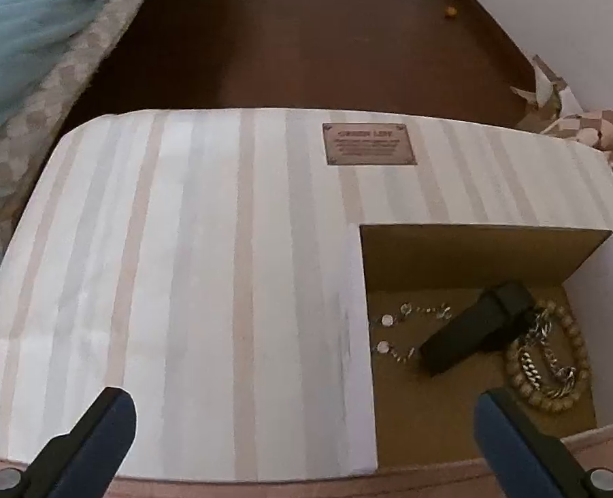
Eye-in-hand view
Operator: Could you estimate how much farther pixel 368,11 is from the camera than pixel 456,101? Give it in centimetres.
Robot: 30.4 centimetres
Operator: Could you estimate how much farther pixel 471,4 is from the camera than pixel 369,185? Give it in centimetres.
Robot: 112.3 centimetres
Operator: Could you estimate how much farther pixel 348,47 is from the camera than pixel 79,299? Give it in centimetres.
Robot: 99.6 centimetres
Operator: Check whether the distance from the camera to pixel 497,152 exceeds 20 centimetres. Yes or no?
Robot: Yes
Operator: Measure how far pixel 369,185 and pixel 497,152 are from each other. Give it in centimetres.
Robot: 13.5 centimetres
